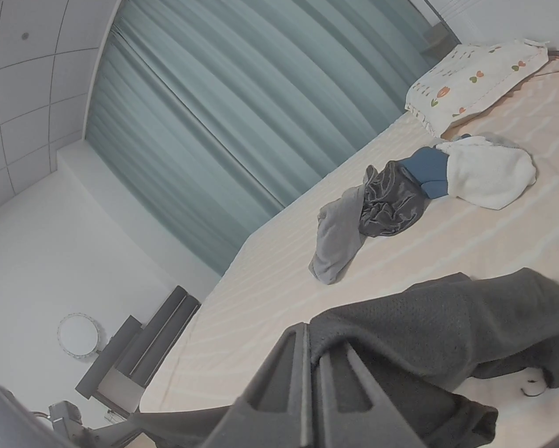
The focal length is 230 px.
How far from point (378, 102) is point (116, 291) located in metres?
3.344

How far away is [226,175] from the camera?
6.628 feet

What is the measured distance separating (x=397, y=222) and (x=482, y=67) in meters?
0.523

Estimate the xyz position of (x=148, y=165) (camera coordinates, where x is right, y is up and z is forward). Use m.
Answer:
(-1.476, 0.623, 2.335)

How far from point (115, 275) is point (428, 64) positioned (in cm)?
375.6

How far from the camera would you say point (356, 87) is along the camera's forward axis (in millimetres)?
1257

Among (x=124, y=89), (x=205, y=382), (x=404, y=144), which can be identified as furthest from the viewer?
(x=124, y=89)

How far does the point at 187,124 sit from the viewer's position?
1.847 metres

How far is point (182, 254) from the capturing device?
291.6 centimetres

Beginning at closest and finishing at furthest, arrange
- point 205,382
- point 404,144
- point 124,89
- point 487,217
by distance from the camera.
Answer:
point 487,217
point 205,382
point 404,144
point 124,89

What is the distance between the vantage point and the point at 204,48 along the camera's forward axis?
1.413 meters

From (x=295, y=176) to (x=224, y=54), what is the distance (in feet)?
3.560

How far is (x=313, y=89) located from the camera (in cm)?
136.1

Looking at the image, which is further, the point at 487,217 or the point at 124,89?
the point at 124,89

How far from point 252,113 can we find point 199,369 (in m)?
1.601

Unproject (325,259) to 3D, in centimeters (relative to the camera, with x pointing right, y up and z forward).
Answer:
(10.3, -8.1, 51.1)

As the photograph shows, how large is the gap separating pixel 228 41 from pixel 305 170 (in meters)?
1.135

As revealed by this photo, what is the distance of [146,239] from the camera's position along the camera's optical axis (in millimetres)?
2687

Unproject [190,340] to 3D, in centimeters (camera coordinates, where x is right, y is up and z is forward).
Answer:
(-44.7, -57.5, 104.8)

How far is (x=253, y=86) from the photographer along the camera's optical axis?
1479mm

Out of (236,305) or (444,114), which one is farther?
(236,305)

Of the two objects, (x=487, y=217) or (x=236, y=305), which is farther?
(x=236, y=305)

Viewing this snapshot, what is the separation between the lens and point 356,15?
101.8 centimetres
